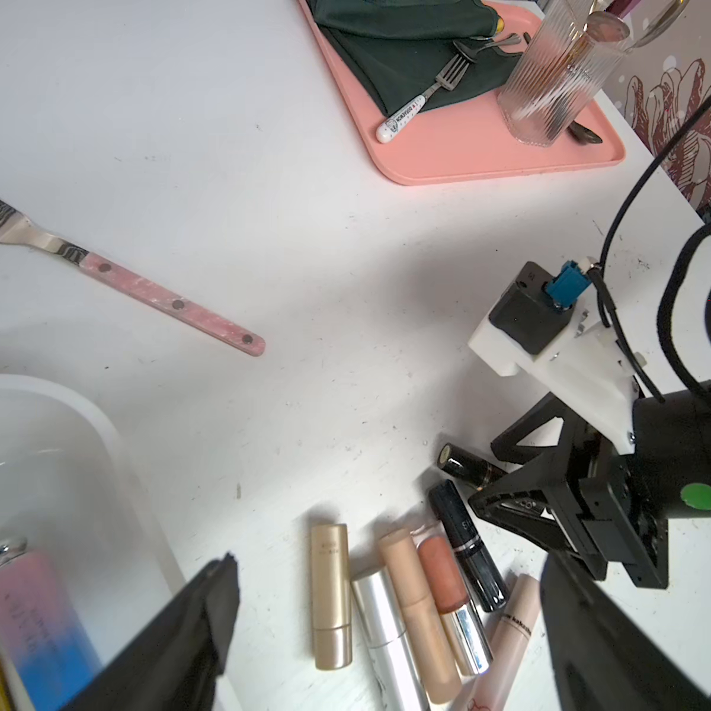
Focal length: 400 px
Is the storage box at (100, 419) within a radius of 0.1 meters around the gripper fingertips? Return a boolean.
False
